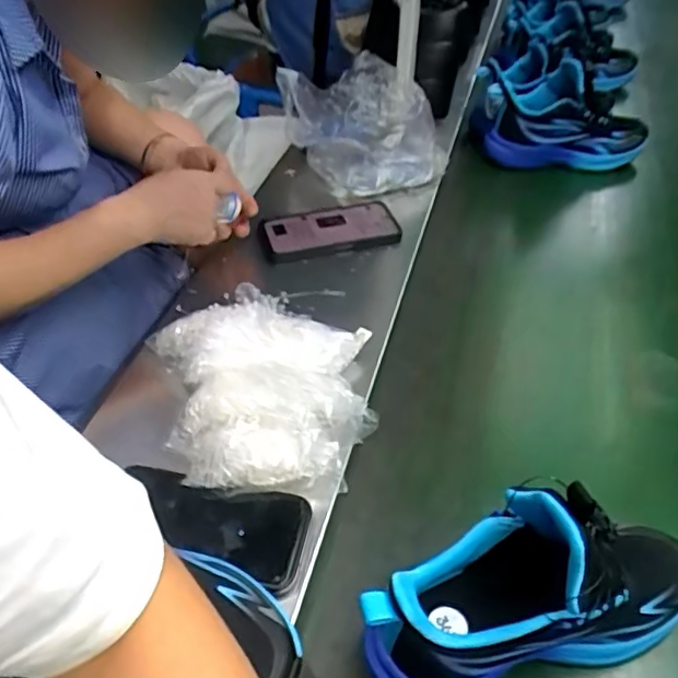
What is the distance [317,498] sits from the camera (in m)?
0.52

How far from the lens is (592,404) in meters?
0.64

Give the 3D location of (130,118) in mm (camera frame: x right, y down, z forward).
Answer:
(-274, -290, 833)

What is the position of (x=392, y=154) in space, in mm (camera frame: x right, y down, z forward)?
(73, -252, 866)

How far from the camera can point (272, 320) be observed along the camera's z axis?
1.936ft

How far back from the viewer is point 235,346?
0.56m

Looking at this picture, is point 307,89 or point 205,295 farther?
point 307,89

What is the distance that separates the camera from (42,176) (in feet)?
1.95

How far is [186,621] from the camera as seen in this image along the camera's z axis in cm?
25.4

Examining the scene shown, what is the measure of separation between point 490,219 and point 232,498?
1.940ft

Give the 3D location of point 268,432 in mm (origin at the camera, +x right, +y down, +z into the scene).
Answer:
(-56, 75, 505)

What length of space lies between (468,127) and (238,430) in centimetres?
67.0

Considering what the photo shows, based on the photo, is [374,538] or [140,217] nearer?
[374,538]

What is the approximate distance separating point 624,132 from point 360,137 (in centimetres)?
42.7

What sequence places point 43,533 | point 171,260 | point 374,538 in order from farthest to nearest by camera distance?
1. point 171,260
2. point 374,538
3. point 43,533

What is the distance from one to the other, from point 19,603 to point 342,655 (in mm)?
281

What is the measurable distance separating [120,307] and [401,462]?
0.41m

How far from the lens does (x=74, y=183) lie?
0.68 metres

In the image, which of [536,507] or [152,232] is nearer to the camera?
[536,507]

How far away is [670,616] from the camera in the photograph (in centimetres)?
43.3

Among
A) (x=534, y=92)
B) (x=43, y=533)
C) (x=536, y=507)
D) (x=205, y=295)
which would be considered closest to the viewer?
(x=43, y=533)

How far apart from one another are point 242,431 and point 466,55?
3.216 ft

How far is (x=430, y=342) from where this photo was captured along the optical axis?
2.248ft
